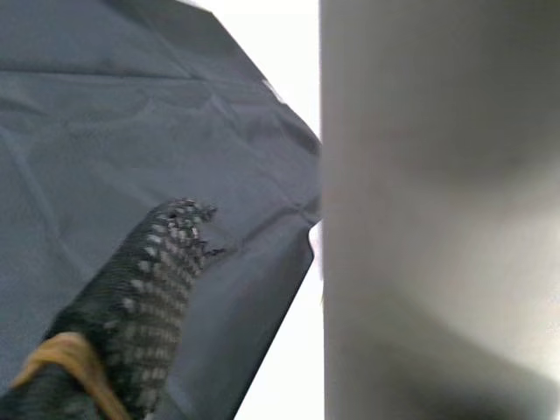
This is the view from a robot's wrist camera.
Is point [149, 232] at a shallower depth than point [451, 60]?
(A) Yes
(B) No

(B)

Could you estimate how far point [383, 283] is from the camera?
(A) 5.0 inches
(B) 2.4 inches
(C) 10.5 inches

(B)

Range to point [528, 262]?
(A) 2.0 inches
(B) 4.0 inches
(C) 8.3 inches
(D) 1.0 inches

(A)

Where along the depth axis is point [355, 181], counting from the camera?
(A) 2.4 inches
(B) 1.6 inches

(A)

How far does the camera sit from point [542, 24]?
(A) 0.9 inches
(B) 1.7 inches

(B)

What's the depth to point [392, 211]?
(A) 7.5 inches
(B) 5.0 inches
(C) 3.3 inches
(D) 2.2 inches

(D)

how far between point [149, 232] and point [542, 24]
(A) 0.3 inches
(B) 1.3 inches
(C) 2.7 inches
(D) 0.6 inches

(C)

